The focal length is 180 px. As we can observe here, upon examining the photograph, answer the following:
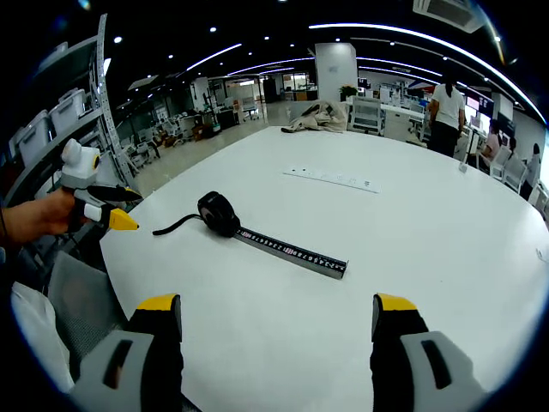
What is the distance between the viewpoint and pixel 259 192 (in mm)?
494

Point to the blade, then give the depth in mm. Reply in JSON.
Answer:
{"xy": [292, 254], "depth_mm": 306}

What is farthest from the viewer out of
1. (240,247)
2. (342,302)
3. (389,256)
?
(240,247)

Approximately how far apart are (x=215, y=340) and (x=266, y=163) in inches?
22.54

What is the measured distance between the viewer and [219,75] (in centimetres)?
479.5

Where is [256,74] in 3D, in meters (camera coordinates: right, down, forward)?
(-0.737, -4.887, 5.042)

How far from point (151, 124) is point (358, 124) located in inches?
230.52

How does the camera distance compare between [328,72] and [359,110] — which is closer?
[359,110]

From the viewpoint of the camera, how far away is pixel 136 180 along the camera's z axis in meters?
2.951

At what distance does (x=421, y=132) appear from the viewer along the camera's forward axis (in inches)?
83.91

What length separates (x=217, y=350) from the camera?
19.3cm

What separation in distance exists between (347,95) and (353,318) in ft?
13.092

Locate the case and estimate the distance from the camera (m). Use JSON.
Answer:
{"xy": [218, 213], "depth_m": 0.340}

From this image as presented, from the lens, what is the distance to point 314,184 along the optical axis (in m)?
0.493

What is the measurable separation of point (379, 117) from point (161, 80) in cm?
639.6

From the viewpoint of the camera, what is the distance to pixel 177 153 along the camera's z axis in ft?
12.338

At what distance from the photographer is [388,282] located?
0.801ft

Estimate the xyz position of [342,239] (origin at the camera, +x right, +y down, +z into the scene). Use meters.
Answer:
(0.125, 0.053, 0.331)

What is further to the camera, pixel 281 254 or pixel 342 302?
pixel 281 254
